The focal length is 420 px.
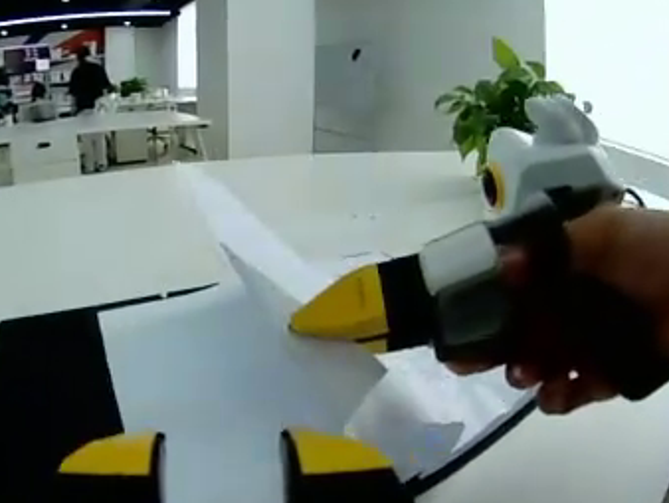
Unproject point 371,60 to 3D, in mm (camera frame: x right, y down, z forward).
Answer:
(382, -1596, 3288)

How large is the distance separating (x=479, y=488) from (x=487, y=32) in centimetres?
292.6

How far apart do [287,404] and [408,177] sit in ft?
2.940

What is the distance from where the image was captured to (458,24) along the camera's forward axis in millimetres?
2620

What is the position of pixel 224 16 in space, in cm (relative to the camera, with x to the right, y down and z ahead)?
(-68.0, -164.4, 250.7)

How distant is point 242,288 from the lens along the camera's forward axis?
441 mm

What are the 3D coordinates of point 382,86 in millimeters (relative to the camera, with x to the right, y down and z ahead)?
(456, -1348, 3274)

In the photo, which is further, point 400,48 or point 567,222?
point 400,48

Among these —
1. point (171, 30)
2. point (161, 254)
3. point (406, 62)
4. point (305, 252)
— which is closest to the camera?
point (161, 254)

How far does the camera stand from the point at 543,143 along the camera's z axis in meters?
0.197

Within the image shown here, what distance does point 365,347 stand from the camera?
0.190m

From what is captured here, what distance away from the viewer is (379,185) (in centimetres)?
97.6

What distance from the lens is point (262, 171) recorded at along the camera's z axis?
40.59 inches

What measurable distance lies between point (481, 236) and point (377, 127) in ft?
11.231

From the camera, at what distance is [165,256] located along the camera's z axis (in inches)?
20.24

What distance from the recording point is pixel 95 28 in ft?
16.549

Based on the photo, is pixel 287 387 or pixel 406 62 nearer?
pixel 287 387

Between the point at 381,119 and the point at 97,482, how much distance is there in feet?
11.555

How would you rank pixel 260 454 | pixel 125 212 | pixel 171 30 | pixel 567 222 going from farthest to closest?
1. pixel 171 30
2. pixel 125 212
3. pixel 260 454
4. pixel 567 222

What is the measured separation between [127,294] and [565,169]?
42.5cm

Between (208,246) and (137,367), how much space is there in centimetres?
27.3

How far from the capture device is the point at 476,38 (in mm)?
2536

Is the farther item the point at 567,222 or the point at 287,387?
the point at 287,387
